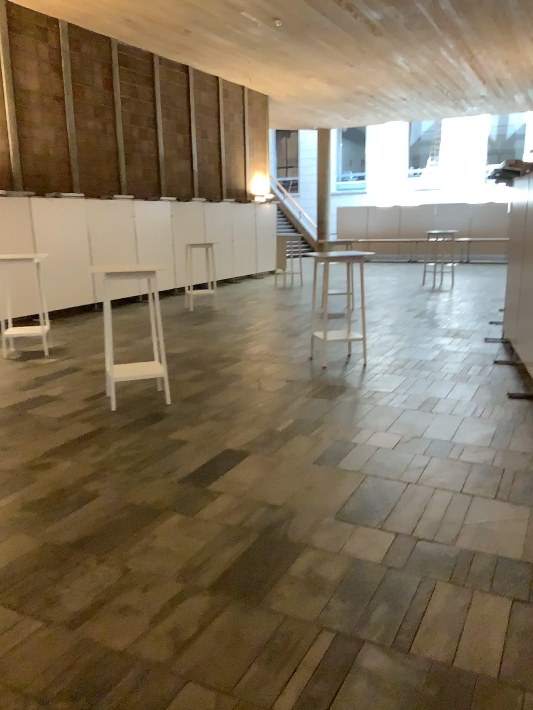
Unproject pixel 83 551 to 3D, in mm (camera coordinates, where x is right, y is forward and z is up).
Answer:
(-866, 2824, -975)

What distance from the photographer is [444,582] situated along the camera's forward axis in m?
2.57

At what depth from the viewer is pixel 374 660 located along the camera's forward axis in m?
2.12

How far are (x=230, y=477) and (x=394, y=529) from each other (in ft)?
3.54

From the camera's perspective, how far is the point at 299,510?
323 centimetres

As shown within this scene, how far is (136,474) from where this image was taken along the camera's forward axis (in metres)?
3.68

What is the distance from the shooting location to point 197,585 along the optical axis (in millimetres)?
2570

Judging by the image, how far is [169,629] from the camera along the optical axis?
2.30m

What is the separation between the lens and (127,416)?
474 cm

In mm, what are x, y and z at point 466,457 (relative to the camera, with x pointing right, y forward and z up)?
(1325, 3912, -728)

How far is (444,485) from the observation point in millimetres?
3514

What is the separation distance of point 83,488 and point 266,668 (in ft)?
5.88

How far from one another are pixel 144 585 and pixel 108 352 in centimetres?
273

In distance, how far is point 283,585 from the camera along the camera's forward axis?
8.42 feet

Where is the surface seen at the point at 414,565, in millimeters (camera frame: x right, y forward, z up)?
(674, 2699, -995)

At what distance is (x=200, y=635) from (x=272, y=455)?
5.83 ft

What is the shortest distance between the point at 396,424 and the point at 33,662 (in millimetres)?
3084
